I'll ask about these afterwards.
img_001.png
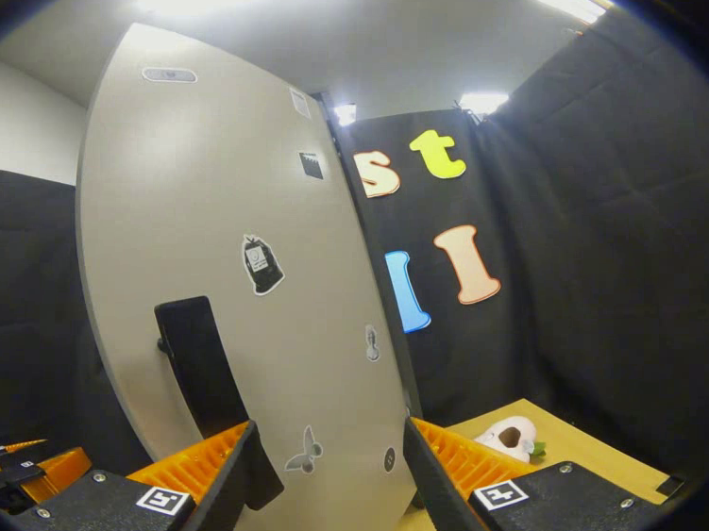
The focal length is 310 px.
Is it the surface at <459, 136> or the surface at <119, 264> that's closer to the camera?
The surface at <119, 264> is the nearer one.
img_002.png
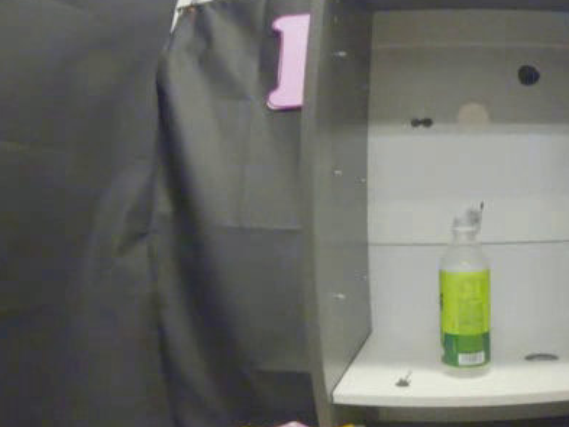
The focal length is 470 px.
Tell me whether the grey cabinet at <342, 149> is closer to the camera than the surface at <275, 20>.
yes
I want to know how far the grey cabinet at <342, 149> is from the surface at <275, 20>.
The distance is about 0.915m.
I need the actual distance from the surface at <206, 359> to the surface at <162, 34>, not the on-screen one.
approx 1.103m
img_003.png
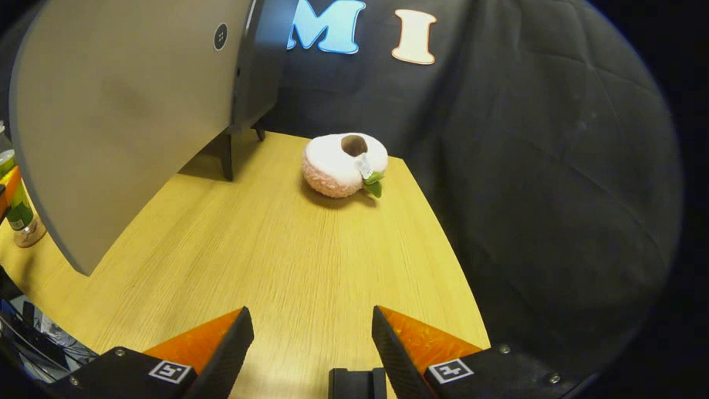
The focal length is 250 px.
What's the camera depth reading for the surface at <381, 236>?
It's roughly 0.406m from the lens.
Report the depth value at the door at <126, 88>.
Close to 0.091m.
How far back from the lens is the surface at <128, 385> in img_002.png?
It's about 1.134m away.
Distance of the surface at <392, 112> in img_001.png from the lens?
Somewhere near 1.248m.
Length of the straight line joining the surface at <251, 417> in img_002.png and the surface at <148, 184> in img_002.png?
About 0.797m.
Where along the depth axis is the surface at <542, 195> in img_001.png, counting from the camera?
The camera is 0.855m from the surface at <542, 195> in img_001.png.
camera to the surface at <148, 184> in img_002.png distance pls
It's 1.263m away.
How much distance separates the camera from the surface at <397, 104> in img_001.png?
1.230m from the camera.
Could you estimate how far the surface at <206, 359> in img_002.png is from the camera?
About 1.305m from the camera.
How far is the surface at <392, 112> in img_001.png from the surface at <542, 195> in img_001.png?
It comes to 0.804m.
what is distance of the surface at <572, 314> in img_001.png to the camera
Estimated at 0.772m.
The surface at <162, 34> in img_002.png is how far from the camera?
Somewhere near 1.355m.
